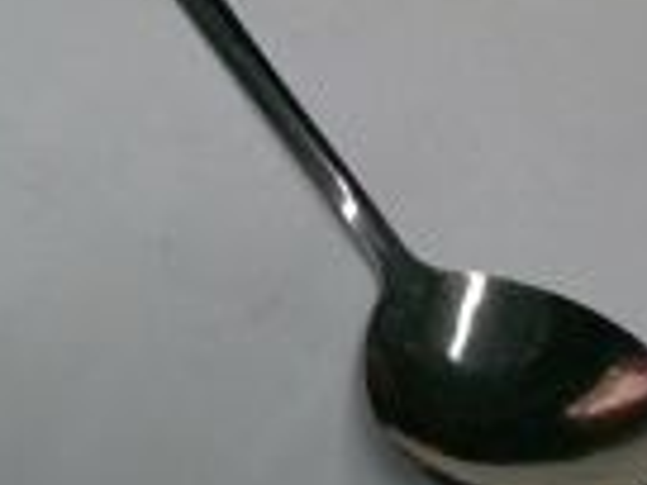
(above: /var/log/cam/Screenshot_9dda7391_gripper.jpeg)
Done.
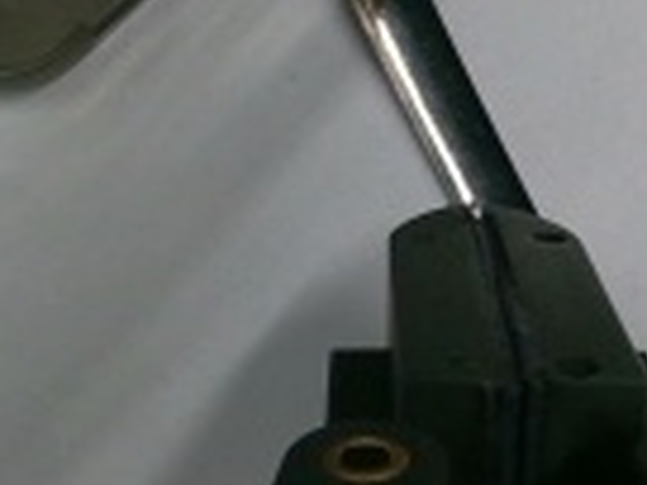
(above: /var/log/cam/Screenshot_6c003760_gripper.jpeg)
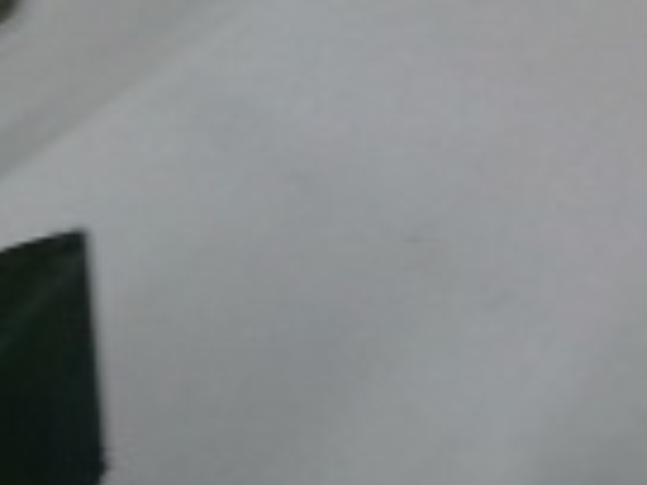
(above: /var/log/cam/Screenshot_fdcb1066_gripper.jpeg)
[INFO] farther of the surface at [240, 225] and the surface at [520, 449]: the surface at [240, 225]
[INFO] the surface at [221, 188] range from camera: 186 mm
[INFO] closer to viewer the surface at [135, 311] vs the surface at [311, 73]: the surface at [135, 311]
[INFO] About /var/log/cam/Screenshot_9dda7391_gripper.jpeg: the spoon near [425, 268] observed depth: 158 mm
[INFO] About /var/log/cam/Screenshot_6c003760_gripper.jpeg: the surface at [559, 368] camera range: 77 mm
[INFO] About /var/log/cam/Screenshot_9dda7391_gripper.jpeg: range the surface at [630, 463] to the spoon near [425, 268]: 48 mm
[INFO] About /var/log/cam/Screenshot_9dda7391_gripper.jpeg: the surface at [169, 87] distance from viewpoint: 180 mm
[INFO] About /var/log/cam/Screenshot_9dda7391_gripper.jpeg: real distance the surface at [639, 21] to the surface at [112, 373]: 122 mm
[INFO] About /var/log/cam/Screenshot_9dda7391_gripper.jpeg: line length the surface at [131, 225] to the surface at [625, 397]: 79 mm
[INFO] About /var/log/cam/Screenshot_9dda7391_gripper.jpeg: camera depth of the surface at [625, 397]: 129 mm
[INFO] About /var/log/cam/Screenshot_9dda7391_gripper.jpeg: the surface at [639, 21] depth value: 199 mm
